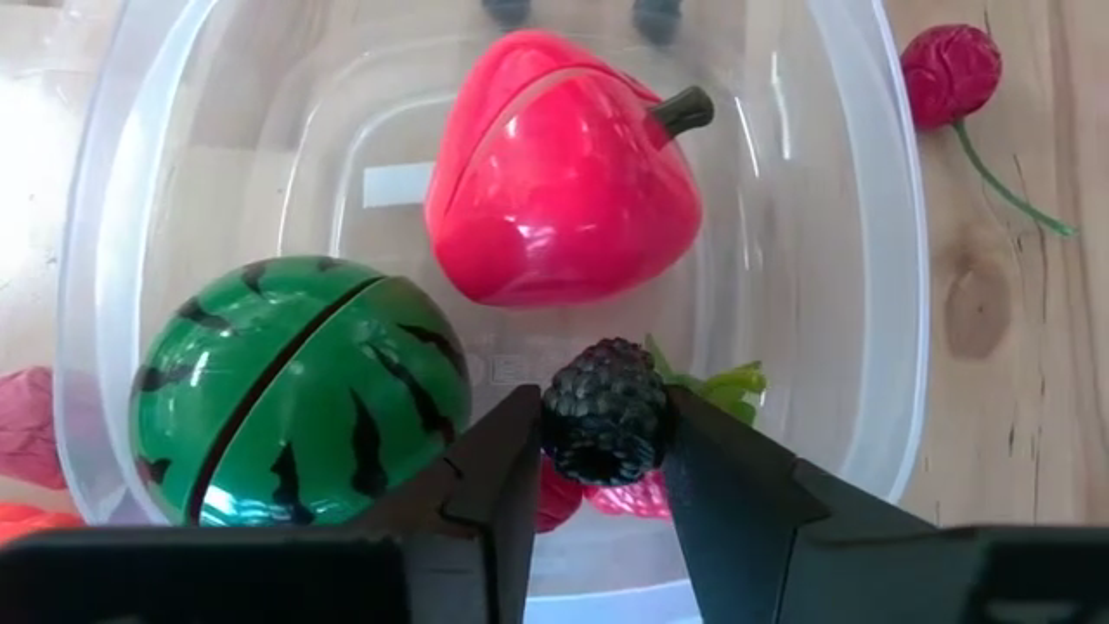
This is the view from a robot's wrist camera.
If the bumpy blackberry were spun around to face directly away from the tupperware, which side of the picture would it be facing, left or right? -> left
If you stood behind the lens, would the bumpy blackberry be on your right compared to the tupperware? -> no
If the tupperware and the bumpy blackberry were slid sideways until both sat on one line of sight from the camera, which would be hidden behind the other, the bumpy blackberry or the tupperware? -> the tupperware
